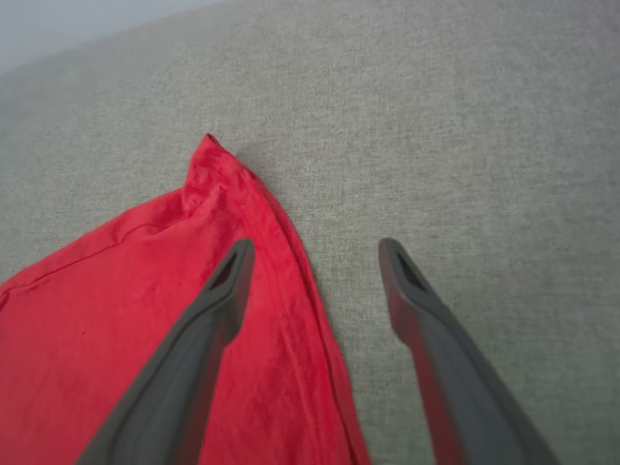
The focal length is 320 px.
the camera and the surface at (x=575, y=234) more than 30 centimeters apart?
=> No.
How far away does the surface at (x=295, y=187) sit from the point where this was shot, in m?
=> Approximately 0.181 meters.
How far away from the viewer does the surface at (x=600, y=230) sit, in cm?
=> Approximately 13.6 centimeters.
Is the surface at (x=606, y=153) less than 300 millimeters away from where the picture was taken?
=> Yes.
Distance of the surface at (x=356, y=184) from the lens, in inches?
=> Approximately 6.8 inches.
